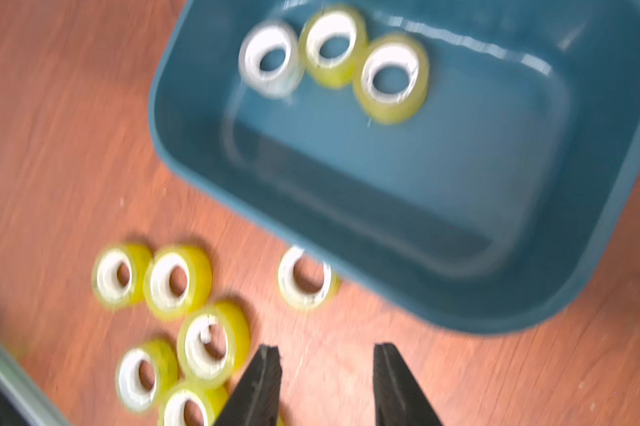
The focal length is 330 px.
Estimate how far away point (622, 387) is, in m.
0.169
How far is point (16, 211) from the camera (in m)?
0.322
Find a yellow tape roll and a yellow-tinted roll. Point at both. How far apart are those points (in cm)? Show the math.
Yellow tape roll: pixel (137, 397), depth: about 24.1 cm
Yellow-tinted roll: pixel (209, 371), depth: about 22.5 cm
Difference across the image: about 6.5 cm
Depth difference = 24.1 - 22.5 = 1.6 cm
Distance = sqrt(difference across the image^2 + depth difference^2) = sqrt(6.5^2 + 1.6^2) = 6.7 cm
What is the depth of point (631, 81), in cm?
14.0
